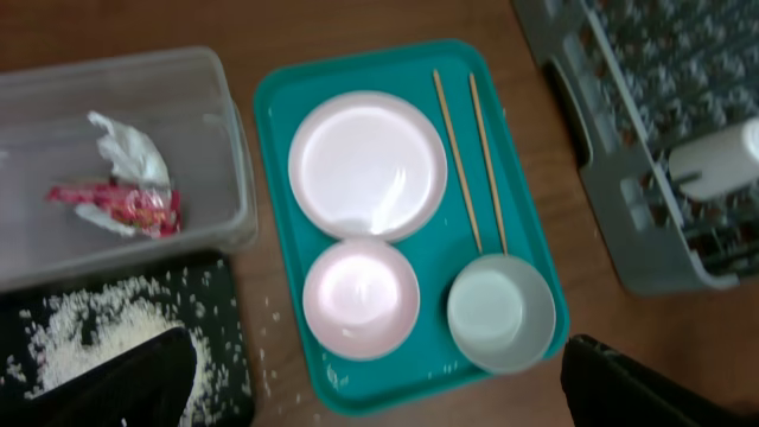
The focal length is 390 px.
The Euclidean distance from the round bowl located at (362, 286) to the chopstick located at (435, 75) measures 28.6 centimeters.
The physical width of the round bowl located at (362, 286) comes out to 12.0 centimeters.
